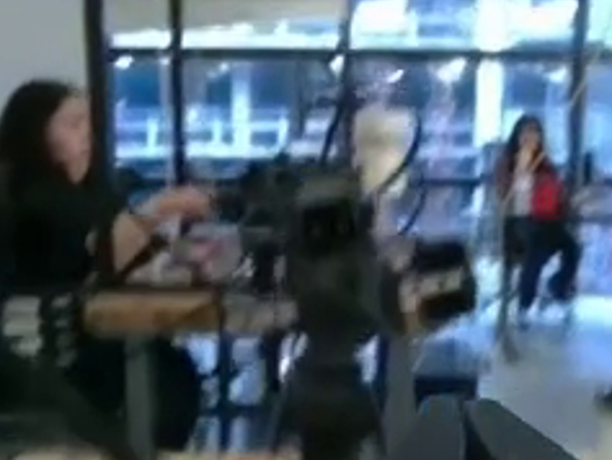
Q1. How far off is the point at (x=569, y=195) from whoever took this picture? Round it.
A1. 424 cm

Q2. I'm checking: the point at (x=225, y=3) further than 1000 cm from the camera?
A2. No

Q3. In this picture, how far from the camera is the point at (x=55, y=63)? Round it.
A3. 366 cm

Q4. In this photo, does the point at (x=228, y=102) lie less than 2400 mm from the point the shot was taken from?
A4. No

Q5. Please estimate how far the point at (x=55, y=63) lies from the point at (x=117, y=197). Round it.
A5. 181 cm

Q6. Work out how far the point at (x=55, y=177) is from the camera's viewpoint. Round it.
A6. 199 cm

